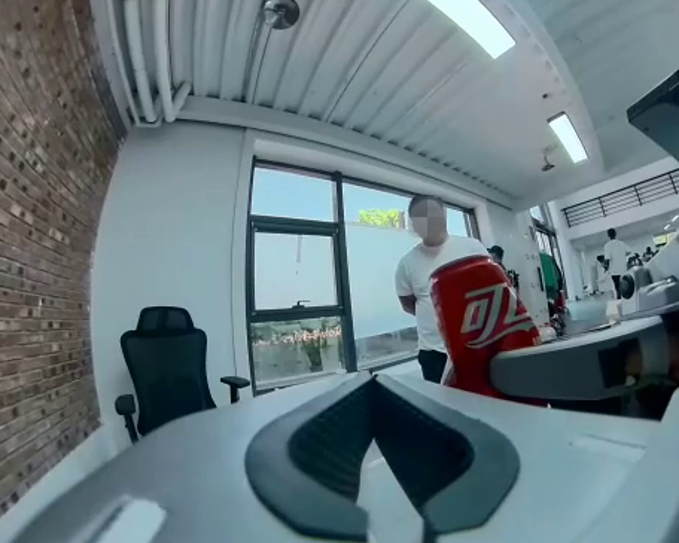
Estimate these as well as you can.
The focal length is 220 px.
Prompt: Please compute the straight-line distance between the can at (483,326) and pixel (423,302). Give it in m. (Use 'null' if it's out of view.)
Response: About 1.06 m.

